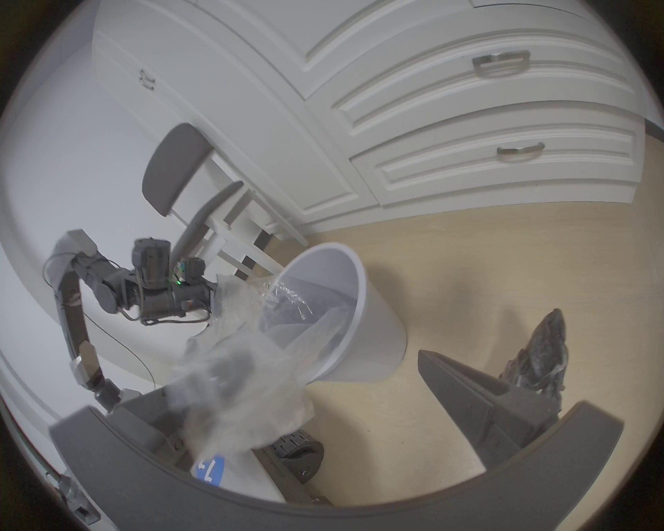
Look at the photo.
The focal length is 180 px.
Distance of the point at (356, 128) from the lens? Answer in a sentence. The camera is 35.0cm from the point at (356, 128).
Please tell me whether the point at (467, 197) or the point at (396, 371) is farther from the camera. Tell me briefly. The point at (467, 197), I'd say.
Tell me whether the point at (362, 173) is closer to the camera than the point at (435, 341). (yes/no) No
